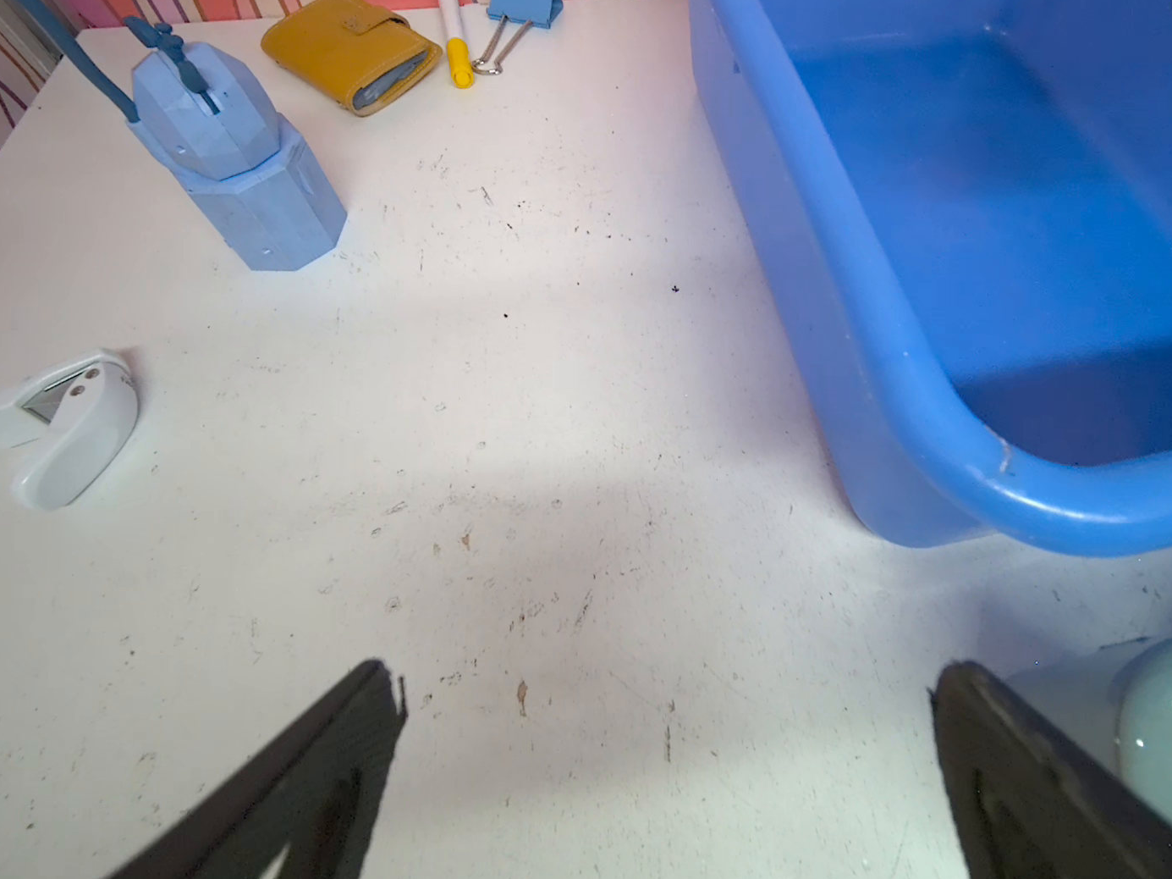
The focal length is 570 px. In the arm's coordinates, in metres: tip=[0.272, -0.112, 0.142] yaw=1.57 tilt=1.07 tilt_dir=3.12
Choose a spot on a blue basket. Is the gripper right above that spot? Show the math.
Blue basket: pixel (1120, 277)
Spot straight below the gripper: (655, 745)
Gap right in the image ≈ 0.260 m
Gap up in the image ≈ 0.207 m
Image right, in the arm's axes = (cos(yaw), sin(yaw)) = (cos(1.57), sin(1.57)) = (0.001, 1.000)
Image up, in the arm's axes = (-sin(yaw), cos(yaw)) = (-1.000, 0.001)
Move = gap right * image right + gap up * image up = 0.260 * (0.001, 1.000) + 0.207 * (-1.000, 0.001) = (-0.207, 0.260) m
Goal = tip + move = (0.272, -0.112) + (-0.207, 0.260) = (0.065, 0.148) m
Distance to move = sqrt((-0.207)^2 + 0.260^2) = 0.332 m
Lined up (within 0.02 m)? 0.332 >= 0.02, so no
